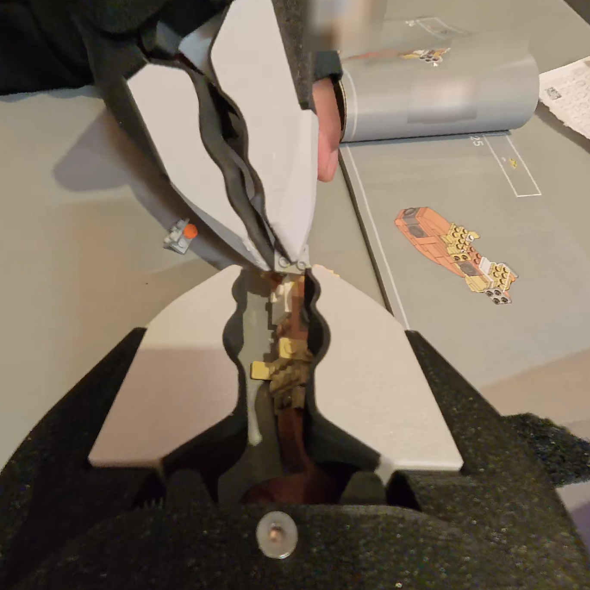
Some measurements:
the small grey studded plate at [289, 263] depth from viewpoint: 5.7 in
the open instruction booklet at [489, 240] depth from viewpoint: 8.3 in
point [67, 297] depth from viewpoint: 6.6 in
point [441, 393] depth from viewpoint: 3.1 in
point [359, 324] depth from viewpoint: 3.9 in
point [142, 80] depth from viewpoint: 5.2 in
